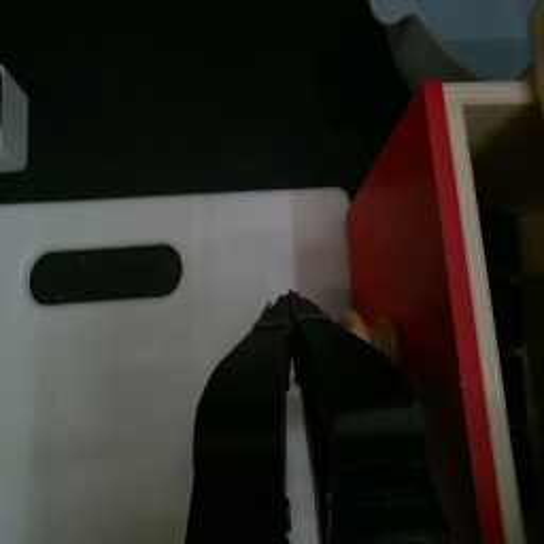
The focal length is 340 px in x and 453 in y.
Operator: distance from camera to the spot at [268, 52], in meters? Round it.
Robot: 0.22 m
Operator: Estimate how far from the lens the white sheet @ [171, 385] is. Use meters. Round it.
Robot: 0.18 m
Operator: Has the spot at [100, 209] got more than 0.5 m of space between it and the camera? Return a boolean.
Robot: false
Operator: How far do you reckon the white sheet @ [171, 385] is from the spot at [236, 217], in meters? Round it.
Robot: 0.08 m
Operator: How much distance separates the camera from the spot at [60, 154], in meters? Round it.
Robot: 0.20 m
